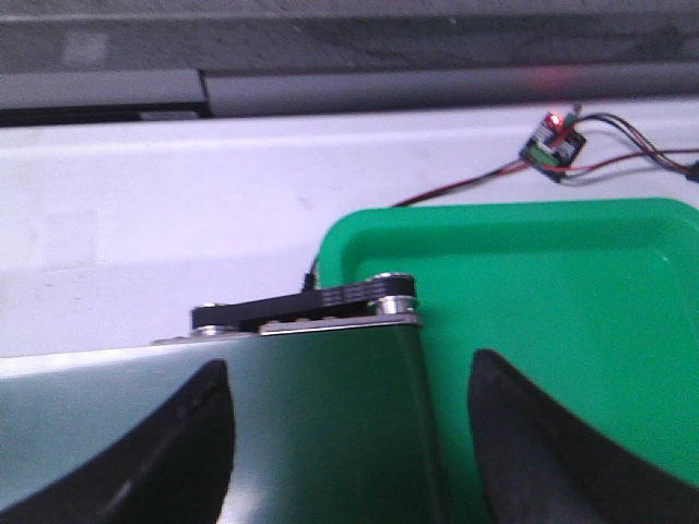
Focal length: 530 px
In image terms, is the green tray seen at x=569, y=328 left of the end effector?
No
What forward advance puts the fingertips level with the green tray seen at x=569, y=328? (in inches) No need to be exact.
8 in
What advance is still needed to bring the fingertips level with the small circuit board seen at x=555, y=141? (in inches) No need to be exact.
12 in
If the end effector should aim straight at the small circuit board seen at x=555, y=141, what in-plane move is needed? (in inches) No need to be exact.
Right 6 in, up 0 in
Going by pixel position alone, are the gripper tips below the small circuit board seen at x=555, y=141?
Yes
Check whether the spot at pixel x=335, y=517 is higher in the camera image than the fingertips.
No
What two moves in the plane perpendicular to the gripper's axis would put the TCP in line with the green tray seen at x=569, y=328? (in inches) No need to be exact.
Right 6 in, down 4 in
